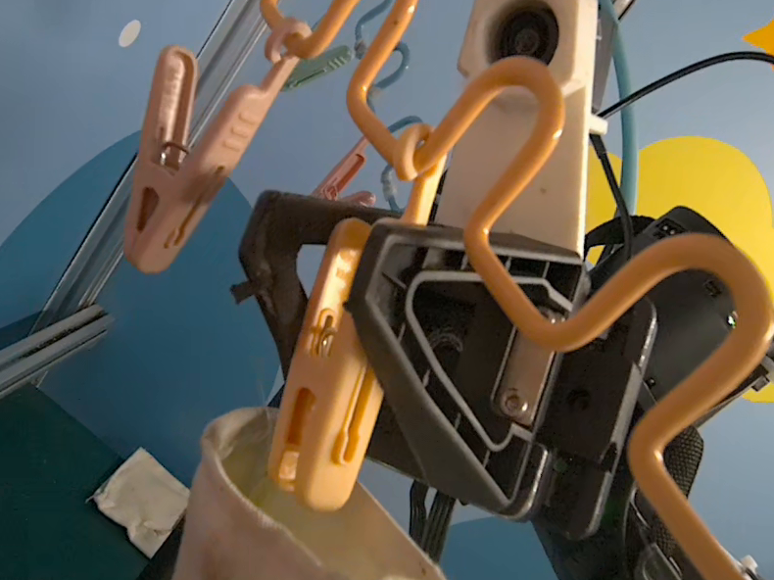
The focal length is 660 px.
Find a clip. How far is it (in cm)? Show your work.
Pixel: (331, 393)
Edge pixels: (294, 353), (373, 373)
Apparent size = √((373 - 294)² + (373 - 353)²) = 81 px
Actual size ≈ 1.7 cm
Depth = focal length × actual size / apparent size = 660 × 1.7 / 81 = 13.9 cm
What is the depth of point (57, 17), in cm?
43.6
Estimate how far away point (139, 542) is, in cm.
66.7
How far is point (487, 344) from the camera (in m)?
0.165
